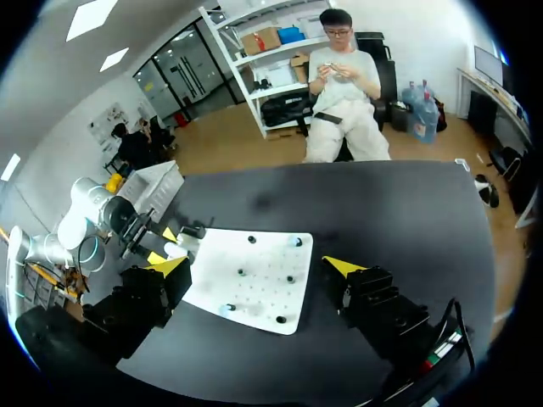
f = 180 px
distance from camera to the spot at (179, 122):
4.00 m
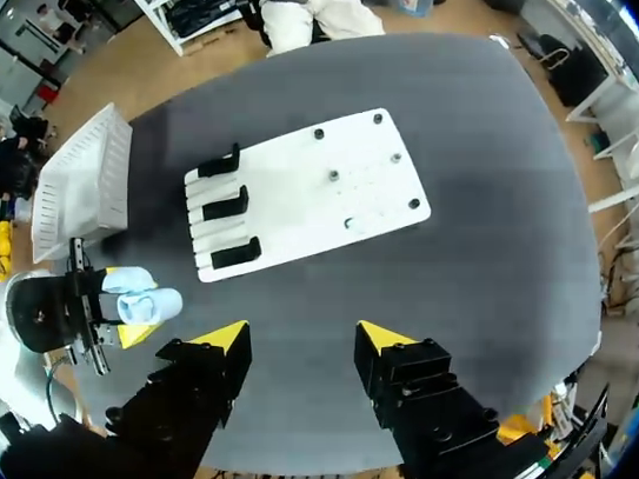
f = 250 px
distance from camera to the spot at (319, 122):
0.31 m
